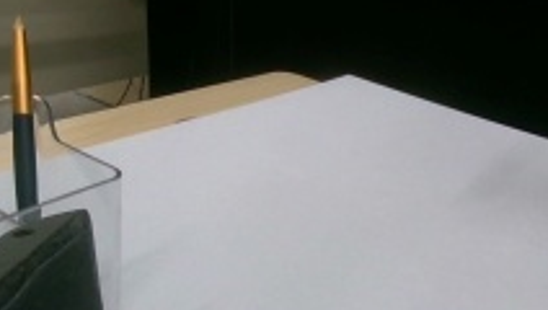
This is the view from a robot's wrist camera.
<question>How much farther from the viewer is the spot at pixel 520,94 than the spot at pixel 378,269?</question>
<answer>The front-to-back separation from the spot at pixel 378,269 back to the spot at pixel 520,94 is 0.875 m.</answer>
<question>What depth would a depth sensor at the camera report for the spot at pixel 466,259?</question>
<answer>In this image, the depth of the spot at pixel 466,259 is roughly 0.354 m.</answer>
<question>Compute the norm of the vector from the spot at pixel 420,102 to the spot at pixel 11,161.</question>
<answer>Going straight from the spot at pixel 420,102 to the spot at pixel 11,161 covers 0.513 m.</answer>
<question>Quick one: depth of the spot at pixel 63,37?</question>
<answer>From where the picture was taken, the spot at pixel 63,37 is about 1.682 m away.</answer>
